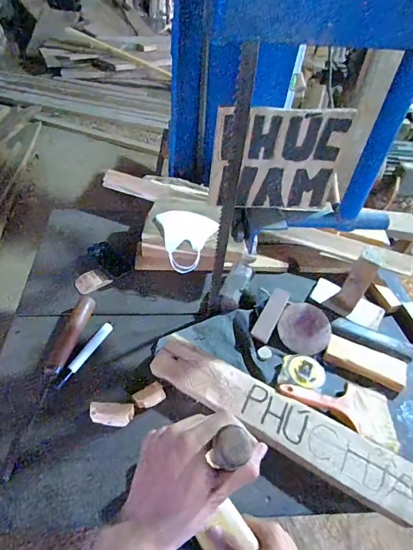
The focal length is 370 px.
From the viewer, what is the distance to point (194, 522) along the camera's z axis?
0.332 meters

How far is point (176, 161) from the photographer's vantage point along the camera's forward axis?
0.900 m

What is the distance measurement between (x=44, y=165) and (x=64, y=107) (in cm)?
72.6

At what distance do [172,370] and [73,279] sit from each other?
285 millimetres

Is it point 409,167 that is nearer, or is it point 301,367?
point 301,367

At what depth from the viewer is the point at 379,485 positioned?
0.509 meters

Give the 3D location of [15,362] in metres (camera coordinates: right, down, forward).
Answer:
(-0.309, 0.141, 0.588)

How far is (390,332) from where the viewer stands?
0.720 metres

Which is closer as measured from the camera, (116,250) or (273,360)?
(273,360)

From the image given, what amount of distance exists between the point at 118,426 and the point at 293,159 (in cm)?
45.4

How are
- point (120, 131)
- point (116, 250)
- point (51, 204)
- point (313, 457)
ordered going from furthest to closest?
point (120, 131)
point (51, 204)
point (116, 250)
point (313, 457)

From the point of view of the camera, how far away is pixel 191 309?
68.0cm

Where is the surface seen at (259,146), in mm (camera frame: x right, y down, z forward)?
(70, -172, 483)

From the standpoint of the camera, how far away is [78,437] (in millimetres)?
529

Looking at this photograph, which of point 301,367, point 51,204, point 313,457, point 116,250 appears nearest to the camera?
point 313,457

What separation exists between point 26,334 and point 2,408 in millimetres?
135

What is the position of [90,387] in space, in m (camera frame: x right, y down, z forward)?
(-0.181, 0.174, 0.574)

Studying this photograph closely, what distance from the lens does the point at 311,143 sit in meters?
0.486

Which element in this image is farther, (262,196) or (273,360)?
(273,360)

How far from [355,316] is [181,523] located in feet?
1.799

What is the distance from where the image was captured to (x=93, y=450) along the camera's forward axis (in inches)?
20.54

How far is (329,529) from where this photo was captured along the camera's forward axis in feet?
3.725

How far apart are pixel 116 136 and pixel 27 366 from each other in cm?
208.1
